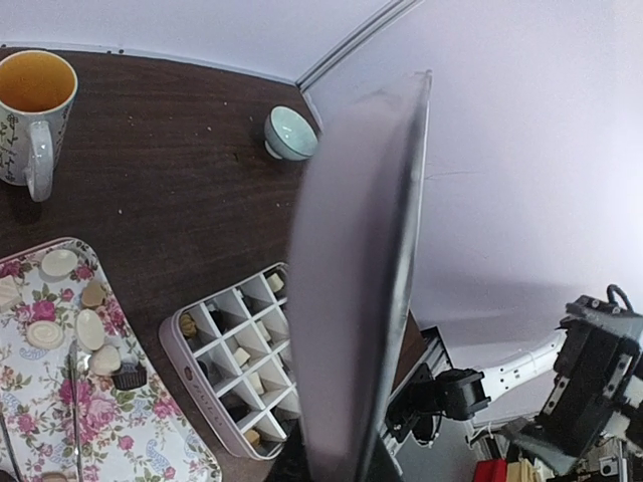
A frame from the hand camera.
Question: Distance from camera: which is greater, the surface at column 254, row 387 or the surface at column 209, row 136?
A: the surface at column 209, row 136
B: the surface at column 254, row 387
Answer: A

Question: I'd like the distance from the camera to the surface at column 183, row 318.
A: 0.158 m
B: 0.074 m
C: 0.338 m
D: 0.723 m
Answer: C

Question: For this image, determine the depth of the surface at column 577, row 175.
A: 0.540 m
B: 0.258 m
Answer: A

